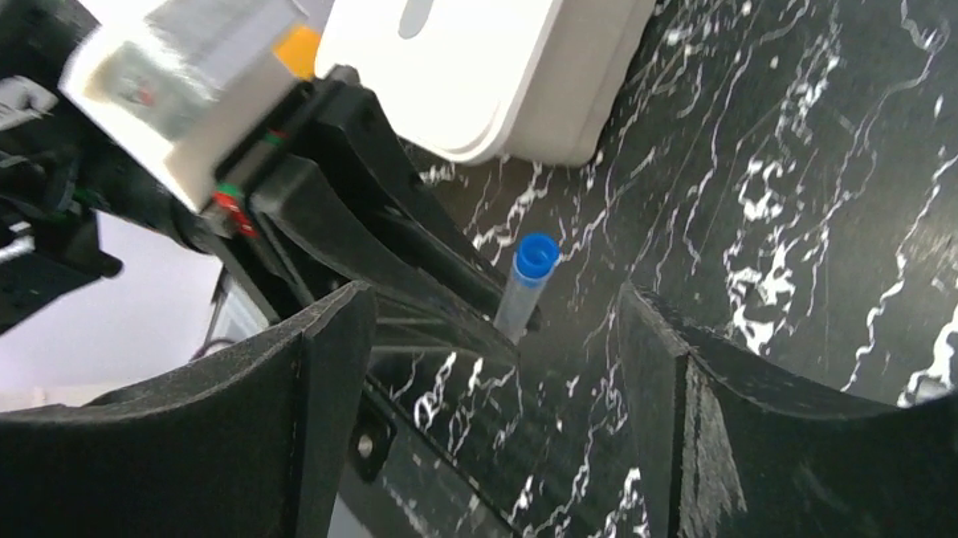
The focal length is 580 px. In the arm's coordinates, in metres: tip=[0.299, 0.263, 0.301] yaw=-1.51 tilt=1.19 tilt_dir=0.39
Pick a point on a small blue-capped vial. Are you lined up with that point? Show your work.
Small blue-capped vial: pixel (539, 252)
Where the gripper would land if lowered straight down: (786, 320)
Offset right in the picture ≈ -0.010 m
Offset up in the picture ≈ 0.016 m
Picture right, in the arm's axes = (cos(yaw), sin(yaw)) = (cos(-1.51), sin(-1.51)) = (0.061, -0.998)
Picture up, in the arm's axes = (-sin(yaw), cos(yaw)) = (0.998, 0.061)
Move = offset right · picture right + offset up · picture up = -0.010 · (0.061, -0.998) + 0.016 · (0.998, 0.061) = (0.015, 0.011) m
Goal = tip + move = (0.299, 0.263) + (0.015, 0.011) = (0.314, 0.274) m
Distance to move = √(0.015² + 0.011²) = 0.019 m
Lined up (within 0.02 m)? 0.019 < 0.02, so yes
